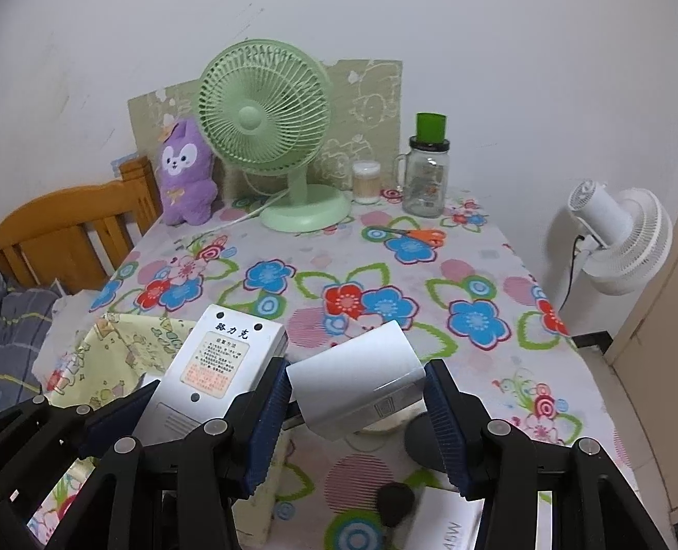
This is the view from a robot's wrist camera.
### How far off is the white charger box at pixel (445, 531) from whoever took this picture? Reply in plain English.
16.1cm.

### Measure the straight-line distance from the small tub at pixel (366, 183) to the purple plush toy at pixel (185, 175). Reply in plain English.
35.6cm or so.

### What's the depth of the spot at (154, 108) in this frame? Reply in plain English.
I'd estimate 54.1cm.

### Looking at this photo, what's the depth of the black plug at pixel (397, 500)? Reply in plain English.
20.4cm, roughly.

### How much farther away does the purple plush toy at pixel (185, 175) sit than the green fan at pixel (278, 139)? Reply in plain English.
It's 13.8cm farther away.

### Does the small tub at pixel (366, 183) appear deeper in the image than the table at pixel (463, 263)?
yes

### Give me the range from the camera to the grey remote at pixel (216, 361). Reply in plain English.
The grey remote at pixel (216, 361) sits about 13.2cm away.

